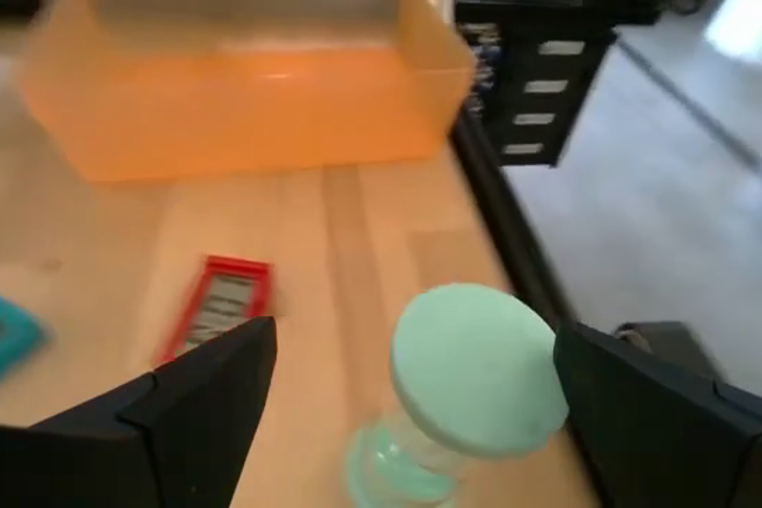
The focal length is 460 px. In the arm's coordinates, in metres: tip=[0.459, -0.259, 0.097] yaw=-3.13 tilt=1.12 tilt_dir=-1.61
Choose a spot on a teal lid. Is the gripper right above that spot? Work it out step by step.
Teal lid: pixel (474, 378)
Going straight down, the gripper lands at: (412, 339)
Offset right in the image ≈ 0.014 m
Offset up in the image ≈ -0.010 m
Image right, in the arm's axes = (cos(yaw), sin(yaw)) = (cos(-3.13), sin(-3.13)) = (-1.000, -0.012)
Image up, in the arm's axes = (-sin(yaw), cos(yaw)) = (0.012, -1.000)
Move = offset right × image right + offset up × image up = 0.014 × (-1.000, -0.012) + (-0.010) × (0.012, -1.000) = (-0.014, 0.010) m
Target = tip + move = (0.459, -0.259) + (-0.014, 0.010) = (0.445, -0.249) m
Distance to move = √((-0.014)² + 0.010²) = 0.017 m
Lined up (within 0.02 m)? 0.017 < 0.02, so yes
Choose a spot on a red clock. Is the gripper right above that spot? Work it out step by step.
Red clock: pixel (230, 295)
Going straight down, the gripper lands at: (412, 339)
Offset right in the image ≈ -0.069 m
Offset up in the image ≈ 0.075 m
Image right, in the arm's axes = (cos(yaw), sin(yaw)) = (cos(-3.13), sin(-3.13)) = (-1.000, -0.012)
Image up, in the arm's axes = (-sin(yaw), cos(yaw)) = (0.012, -1.000)
Move = offset right × image right + offset up × image up = -0.069 × (-1.000, -0.012) + 0.075 × (0.012, -1.000) = (0.070, -0.074) m
Target = tip + move = (0.459, -0.259) + (0.070, -0.074) = (0.529, -0.333) m
Distance to move = √(0.070² + (-0.074)²) = 0.102 m
Lined up (within 0.02 m)? 0.102 ≥ 0.02, so no
